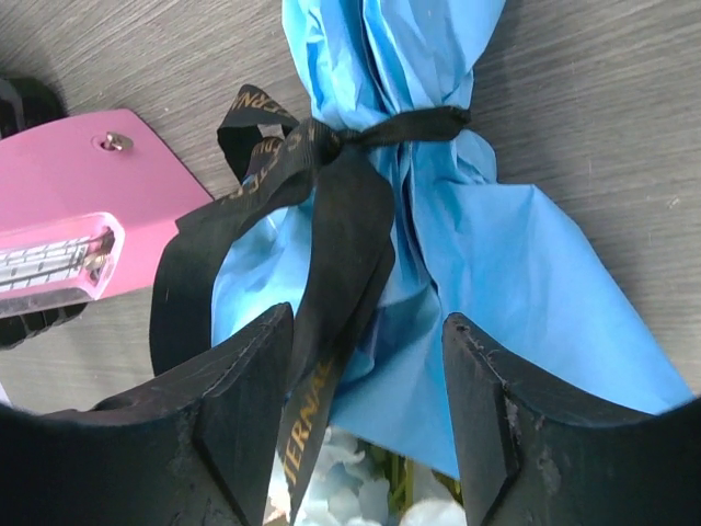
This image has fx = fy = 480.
shallower of point (673, 77) and point (172, 21)	Point (673, 77).
proximity winner point (117, 267) vs point (325, 129)	Point (325, 129).
Euclidean distance point (117, 267) to point (403, 292)	9 in.
measured distance point (256, 75) to point (310, 197)	5 in.
point (403, 292) depth from viewpoint	6 in.
point (310, 197) camera range	7 in.
